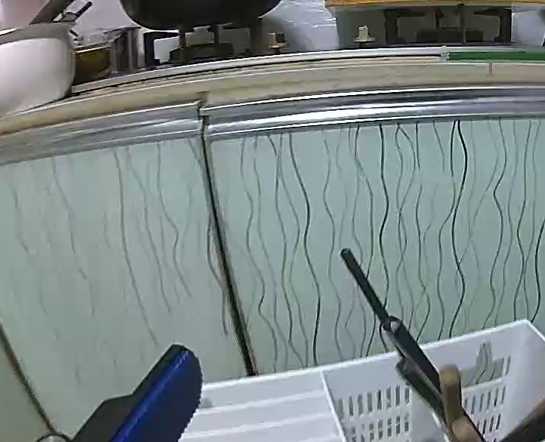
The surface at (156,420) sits 9.2 centimetres from the camera.
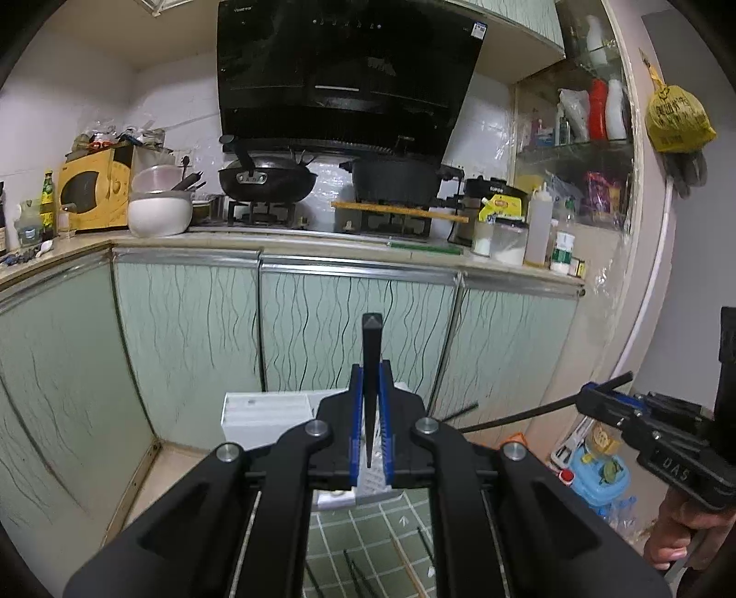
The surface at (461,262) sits 62.0 centimetres from the camera.
